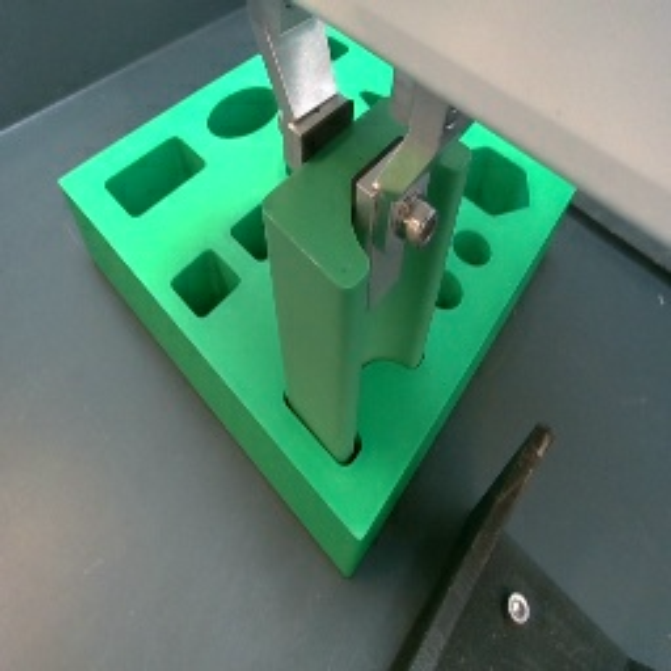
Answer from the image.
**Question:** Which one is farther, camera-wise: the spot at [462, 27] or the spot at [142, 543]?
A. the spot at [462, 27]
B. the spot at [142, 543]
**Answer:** B. the spot at [142, 543]

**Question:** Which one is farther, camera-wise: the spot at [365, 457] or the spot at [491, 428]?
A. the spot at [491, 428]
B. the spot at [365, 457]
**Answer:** A. the spot at [491, 428]

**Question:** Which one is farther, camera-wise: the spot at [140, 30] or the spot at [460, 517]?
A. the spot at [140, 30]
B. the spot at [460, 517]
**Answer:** A. the spot at [140, 30]

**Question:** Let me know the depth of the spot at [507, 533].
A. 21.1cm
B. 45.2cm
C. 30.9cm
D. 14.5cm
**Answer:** A. 21.1cm

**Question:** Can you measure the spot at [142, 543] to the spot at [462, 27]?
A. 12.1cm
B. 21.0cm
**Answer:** B. 21.0cm

